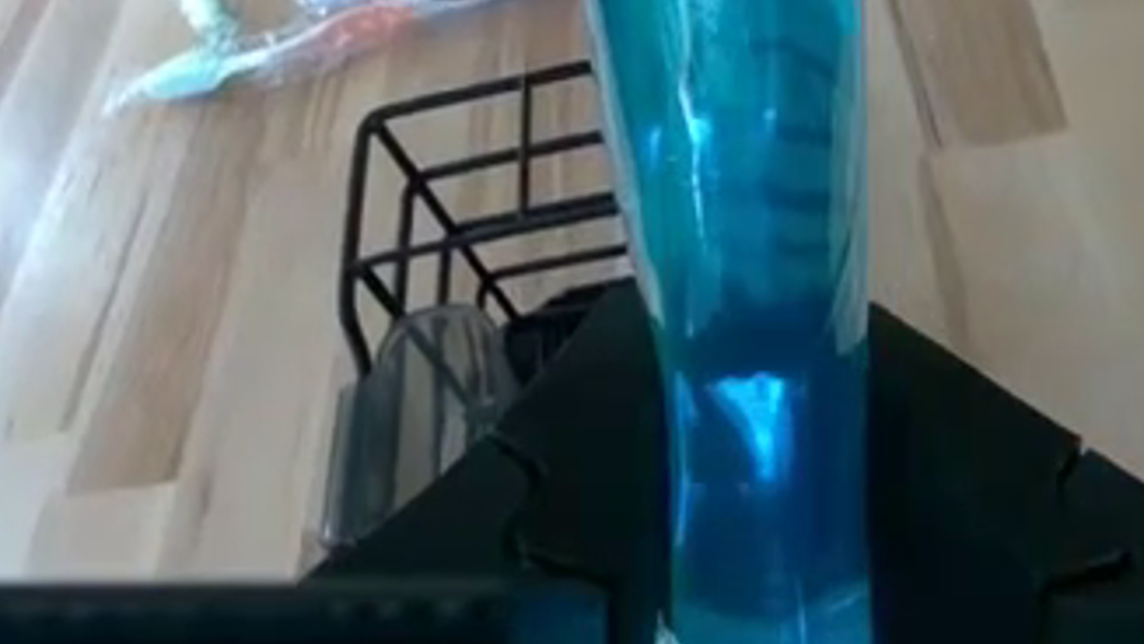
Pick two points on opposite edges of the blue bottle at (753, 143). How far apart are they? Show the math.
Actual size ~ 1.8 cm
Edges: (615, 155), (863, 134)
Size in pixels = sqrt((863 - 615)**2 + (155 - 134)**2) = 249 px
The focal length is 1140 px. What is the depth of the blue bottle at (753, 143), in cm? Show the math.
Distance = focal length * actual size / size in pixels = 1140 * 1.8 / 249 = 8.2 cm
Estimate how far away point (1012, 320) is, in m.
0.29
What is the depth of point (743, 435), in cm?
8.1
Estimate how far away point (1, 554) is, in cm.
32.7
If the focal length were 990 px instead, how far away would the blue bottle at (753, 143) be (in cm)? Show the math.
Distance = focal length * actual size / size in pixels = 990 * 1.8 / 249 = 7.2 cm
